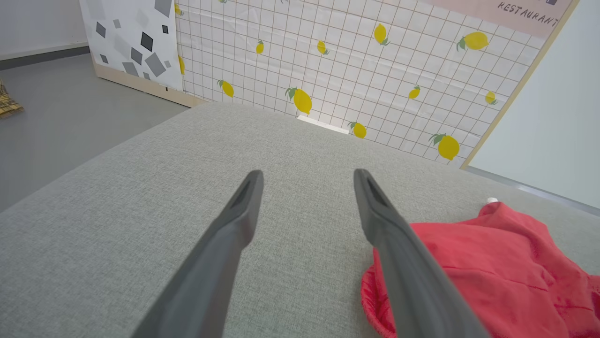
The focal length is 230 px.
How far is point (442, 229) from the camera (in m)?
0.188
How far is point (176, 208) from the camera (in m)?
0.223
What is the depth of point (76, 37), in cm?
135.3
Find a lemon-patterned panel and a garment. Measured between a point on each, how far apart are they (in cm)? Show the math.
Lemon-patterned panel: pixel (374, 70), depth ≈ 79.2 cm
Garment: pixel (492, 263), depth ≈ 16.1 cm
Offset across the image ≈ 40.4 cm
Depth offset = 79.2 − 16.1 = 63.1 cm
Total distance = √(offset across the image² + depth offset²) = √(40.4² + 63.1²) = 74.9 cm
